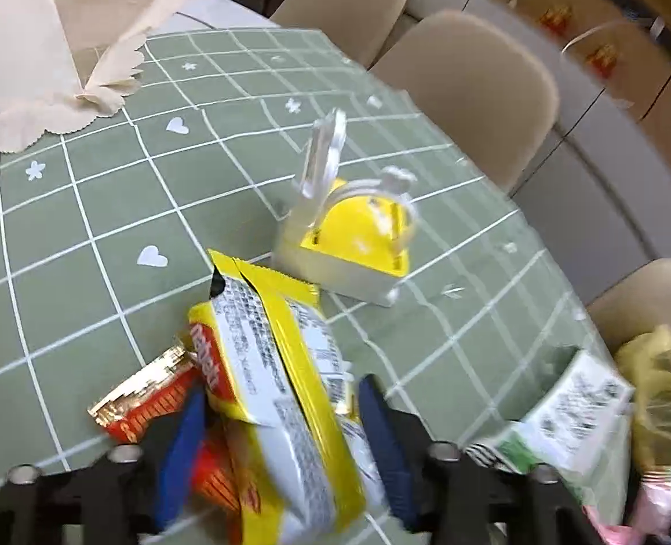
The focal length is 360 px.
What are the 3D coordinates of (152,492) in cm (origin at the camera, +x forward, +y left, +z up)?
(5.7, 3.8, -4.7)

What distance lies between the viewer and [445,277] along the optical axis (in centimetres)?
22.8

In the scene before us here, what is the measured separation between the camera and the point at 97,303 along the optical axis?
13.5cm

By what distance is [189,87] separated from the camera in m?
0.25

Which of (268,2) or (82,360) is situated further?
(268,2)

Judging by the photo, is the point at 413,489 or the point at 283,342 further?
the point at 283,342

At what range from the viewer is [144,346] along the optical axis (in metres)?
0.14

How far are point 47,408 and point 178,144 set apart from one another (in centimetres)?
17.6

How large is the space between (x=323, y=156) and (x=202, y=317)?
0.08 m

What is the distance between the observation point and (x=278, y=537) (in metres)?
0.08

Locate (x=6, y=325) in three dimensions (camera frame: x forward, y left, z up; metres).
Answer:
(0.109, 0.149, -0.021)

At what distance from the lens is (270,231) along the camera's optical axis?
19.3 cm

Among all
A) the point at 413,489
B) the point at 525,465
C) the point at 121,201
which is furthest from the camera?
the point at 121,201

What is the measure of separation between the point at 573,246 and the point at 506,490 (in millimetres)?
973

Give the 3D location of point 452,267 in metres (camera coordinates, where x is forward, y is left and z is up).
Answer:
(0.236, -0.081, 0.004)

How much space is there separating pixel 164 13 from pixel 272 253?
15.96 inches

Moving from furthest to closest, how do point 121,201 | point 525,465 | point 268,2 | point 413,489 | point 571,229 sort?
1. point 268,2
2. point 571,229
3. point 121,201
4. point 525,465
5. point 413,489

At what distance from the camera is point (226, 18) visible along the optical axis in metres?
0.37

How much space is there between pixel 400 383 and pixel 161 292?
0.13 m

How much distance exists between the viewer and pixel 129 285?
146 mm

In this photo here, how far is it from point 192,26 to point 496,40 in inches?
26.17

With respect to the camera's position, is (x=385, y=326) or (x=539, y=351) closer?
(x=385, y=326)

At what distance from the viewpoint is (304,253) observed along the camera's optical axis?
0.16m
